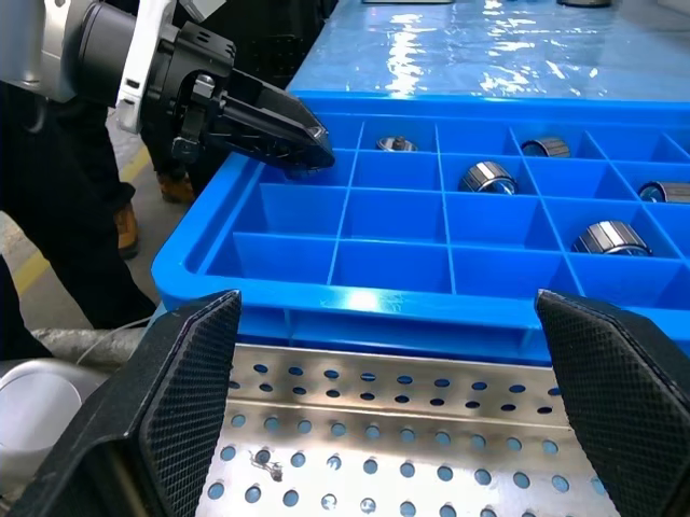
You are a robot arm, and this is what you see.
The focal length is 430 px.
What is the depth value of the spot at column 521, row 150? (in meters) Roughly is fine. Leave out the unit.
0.28

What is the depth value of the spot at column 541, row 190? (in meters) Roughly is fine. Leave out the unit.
0.27

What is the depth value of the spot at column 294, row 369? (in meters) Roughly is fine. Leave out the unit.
0.17

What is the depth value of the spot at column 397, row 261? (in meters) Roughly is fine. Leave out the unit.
0.21

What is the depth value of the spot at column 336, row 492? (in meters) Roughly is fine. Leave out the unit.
0.17

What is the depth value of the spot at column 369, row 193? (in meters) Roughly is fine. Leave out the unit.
0.24

